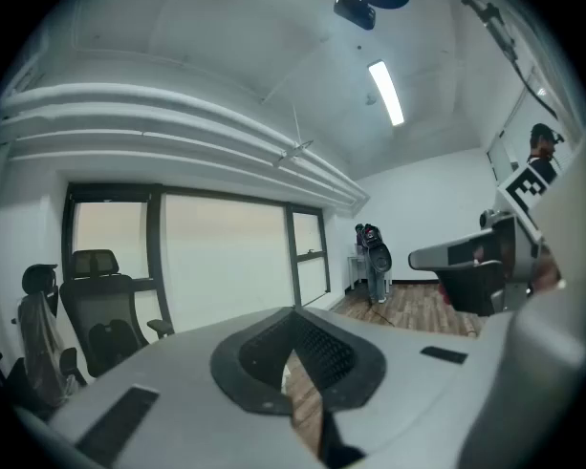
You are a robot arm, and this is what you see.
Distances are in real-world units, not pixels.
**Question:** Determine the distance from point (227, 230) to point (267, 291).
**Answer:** 0.94 m

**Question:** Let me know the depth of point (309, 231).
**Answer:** 2.58 m

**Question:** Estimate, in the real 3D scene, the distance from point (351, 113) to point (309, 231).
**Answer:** 2.30 m

